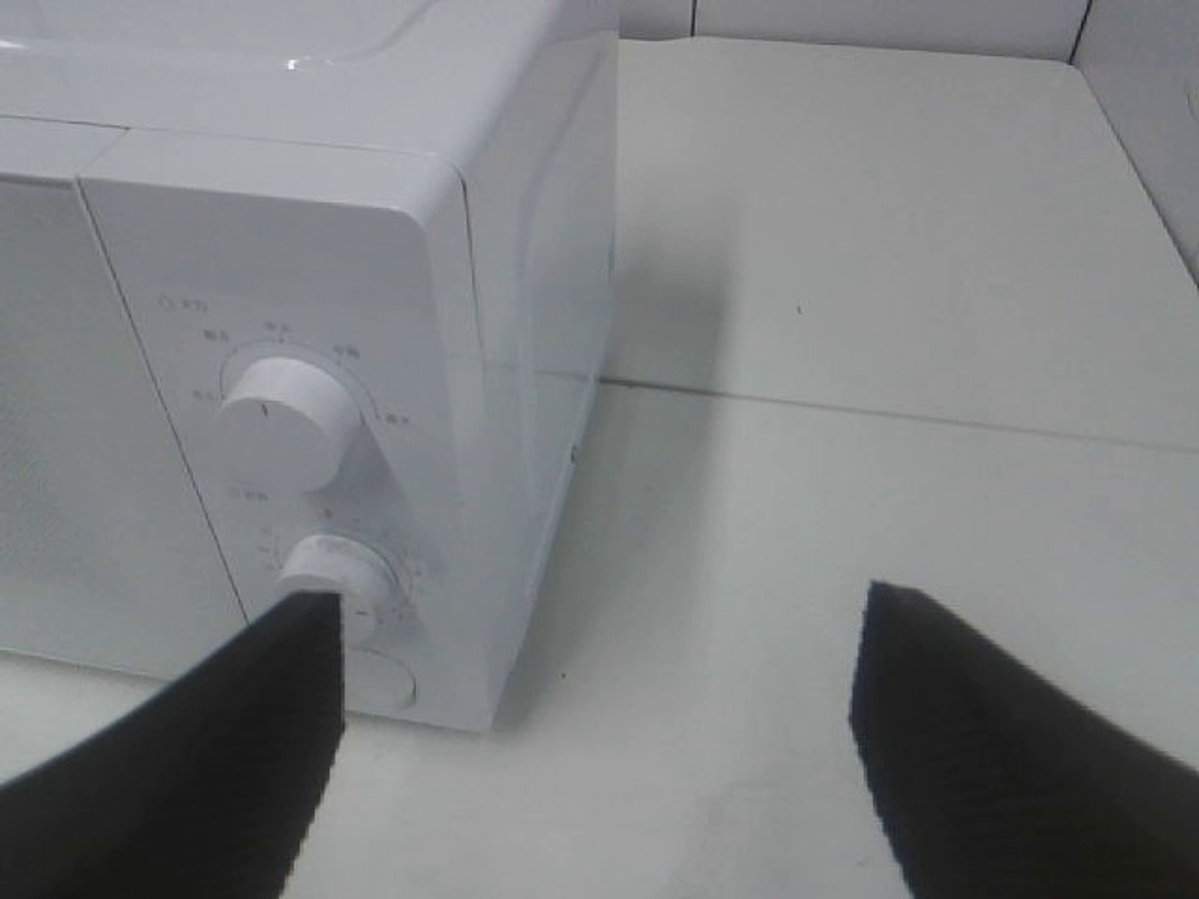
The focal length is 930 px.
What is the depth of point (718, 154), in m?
0.812
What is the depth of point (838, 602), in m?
0.453
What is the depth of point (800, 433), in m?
0.542
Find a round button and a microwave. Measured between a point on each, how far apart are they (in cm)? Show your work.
Round button: pixel (289, 422), depth ≈ 26.0 cm
Microwave: pixel (306, 233), depth ≈ 24.0 cm
Offset in the image plane ≈ 5.0 cm
Depth offset = 26.0 - 24.0 = 2.0 cm
Total distance = sqrt(offset in the image plane^2 + depth offset^2) = sqrt(5.0^2 + 2.0^2) = 5.4 cm
